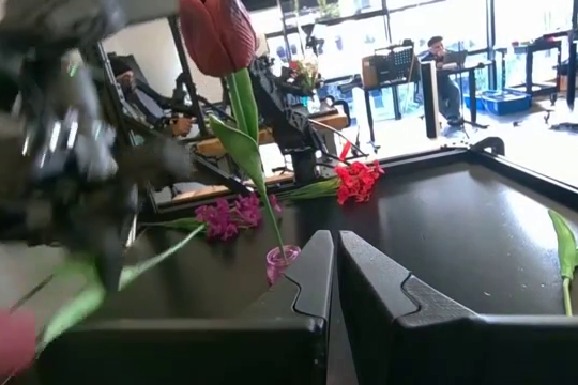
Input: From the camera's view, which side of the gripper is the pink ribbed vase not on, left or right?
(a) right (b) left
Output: (a)
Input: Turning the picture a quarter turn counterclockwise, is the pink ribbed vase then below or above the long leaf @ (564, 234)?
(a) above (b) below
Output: (b)
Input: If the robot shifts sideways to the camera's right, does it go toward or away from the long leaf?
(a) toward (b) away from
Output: (a)
